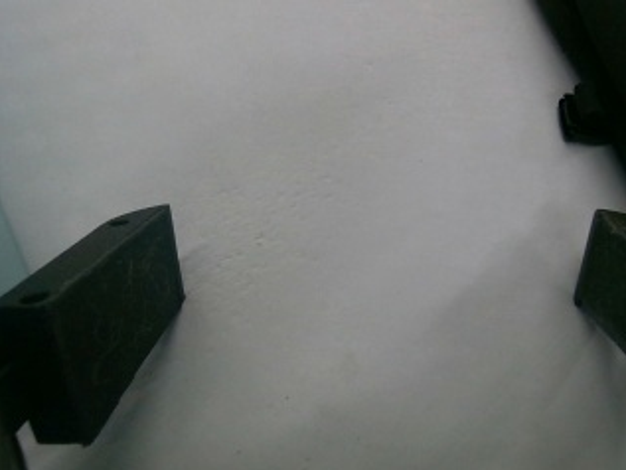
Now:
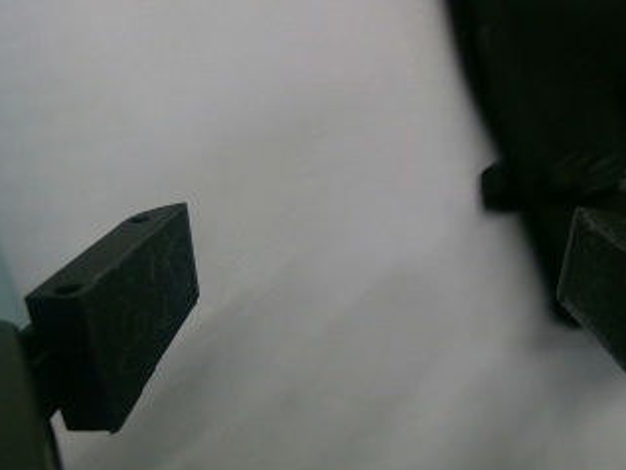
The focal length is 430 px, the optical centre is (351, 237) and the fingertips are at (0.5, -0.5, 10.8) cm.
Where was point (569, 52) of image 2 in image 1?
out of view
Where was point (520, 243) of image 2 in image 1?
[615, 177]
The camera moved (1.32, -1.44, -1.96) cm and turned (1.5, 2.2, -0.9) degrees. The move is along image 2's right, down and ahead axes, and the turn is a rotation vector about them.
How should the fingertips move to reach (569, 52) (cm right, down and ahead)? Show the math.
Same point in image 1: out of view, so can't triangulate
Depth ≈ 17.3 cm
Right of the camera = (x − centre x) × depth ÷ focal length = (569 − 351) × 17.3 ÷ 430 = 8.8 cm
Down from the camera = (y − centre y) × depth ÷ focal length = (52 − 237) × 17.3 ÷ 430 = -7.4 cm
Offset = (right, down, depth) − fingertips = (8.8, -7.4, 17.3) − (0.5, -0.5, 10.8) = (8.3, -6.9, 6.5) cm
Would closing now pinch that exact spot? no
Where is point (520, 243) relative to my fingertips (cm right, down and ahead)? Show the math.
Same point in image 1: (615, 177)
Lens distortion: small
Corrected for the turn = (615, 177) rotated by (-1.5, -2.2, 0.9) degrees = (593, 194)
Parallax in x = 593 − 520 = 73 px
Pixels from centre = 593 − 351 = 242 px
Depth = (focal length × move right − pixels from centre × move ahead) ÷ parallax = (430 × 1.32 − 242 × (-1.96)) ÷ 73 = (567.6 − (-474.32)) ÷ 73 = 1041.92 ÷ 73 = 14.3 cm
Right of the camera = (x − centre x) × depth ÷ focal length = (520 − 351) × 14.3 ÷ 430 = 5.6 cm
Down from the camera = (y − centre y) × depth ÷ focal length = (243 − 237) × 14.3 ÷ 430 = 0.2 cm
Offset = (right, down, depth) − fingertips = (5.6, 0.2, 14.3) − (0.5, -0.5, 10.8) = (5.1, 0.7, 3.5) cm
Would closing now pinch that exact spot? no
